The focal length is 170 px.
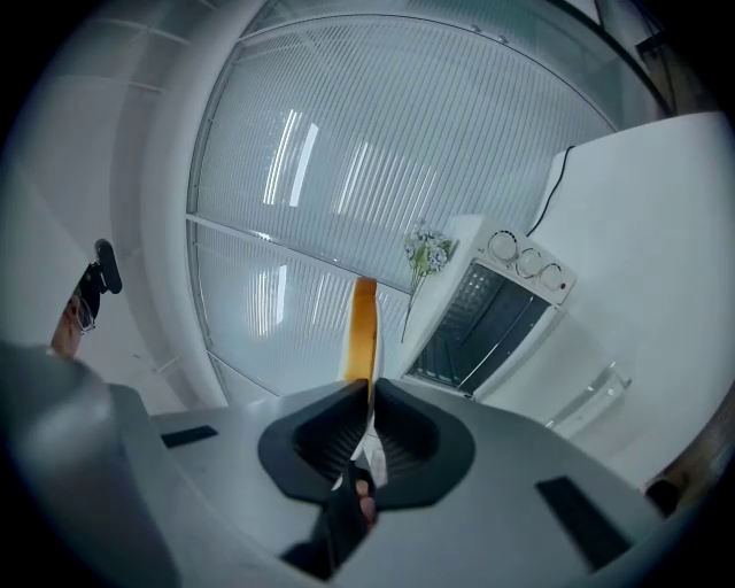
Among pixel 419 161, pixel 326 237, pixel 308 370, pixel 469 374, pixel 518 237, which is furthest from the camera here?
pixel 308 370

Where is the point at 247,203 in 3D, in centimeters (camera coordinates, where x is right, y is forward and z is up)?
(-52.2, 60.7, 38.6)

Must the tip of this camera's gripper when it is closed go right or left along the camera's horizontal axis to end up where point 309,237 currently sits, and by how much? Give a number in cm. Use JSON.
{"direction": "left", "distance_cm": 21.5}

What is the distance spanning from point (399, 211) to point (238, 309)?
96.5 centimetres

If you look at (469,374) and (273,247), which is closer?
(469,374)

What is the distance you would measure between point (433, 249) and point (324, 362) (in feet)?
2.479

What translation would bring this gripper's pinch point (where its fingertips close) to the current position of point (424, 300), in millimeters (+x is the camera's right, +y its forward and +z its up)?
(131, 274, 38)

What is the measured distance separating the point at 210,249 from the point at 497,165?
4.360 ft

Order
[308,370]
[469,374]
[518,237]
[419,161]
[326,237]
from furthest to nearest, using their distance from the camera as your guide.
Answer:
1. [308,370]
2. [326,237]
3. [419,161]
4. [469,374]
5. [518,237]

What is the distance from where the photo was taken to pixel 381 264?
1.954 feet

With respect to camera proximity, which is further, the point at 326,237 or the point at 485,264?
the point at 326,237

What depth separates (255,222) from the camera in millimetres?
631

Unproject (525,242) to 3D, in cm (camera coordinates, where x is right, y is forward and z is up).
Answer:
(25.4, 22.0, 8.3)

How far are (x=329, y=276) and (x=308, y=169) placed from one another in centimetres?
39.9

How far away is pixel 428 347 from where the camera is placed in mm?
525

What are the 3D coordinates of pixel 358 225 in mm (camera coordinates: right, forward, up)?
(-35, 562, 229)

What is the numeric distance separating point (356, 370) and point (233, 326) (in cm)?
118.1

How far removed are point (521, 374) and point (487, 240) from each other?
32.1cm

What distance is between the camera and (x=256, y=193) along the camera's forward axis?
22.92 inches

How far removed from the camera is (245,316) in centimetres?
85.1

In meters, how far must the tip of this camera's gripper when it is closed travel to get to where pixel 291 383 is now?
1.129

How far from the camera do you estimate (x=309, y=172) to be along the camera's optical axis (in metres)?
0.520

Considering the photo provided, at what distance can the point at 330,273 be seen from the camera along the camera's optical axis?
645 mm

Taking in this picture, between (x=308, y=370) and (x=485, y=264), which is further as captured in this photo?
(x=308, y=370)

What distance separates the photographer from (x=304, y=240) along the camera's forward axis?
0.619m

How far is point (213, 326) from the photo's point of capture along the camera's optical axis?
3.251 ft

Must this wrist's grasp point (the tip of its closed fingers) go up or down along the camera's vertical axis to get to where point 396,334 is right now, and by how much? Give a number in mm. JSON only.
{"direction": "down", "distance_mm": 113}
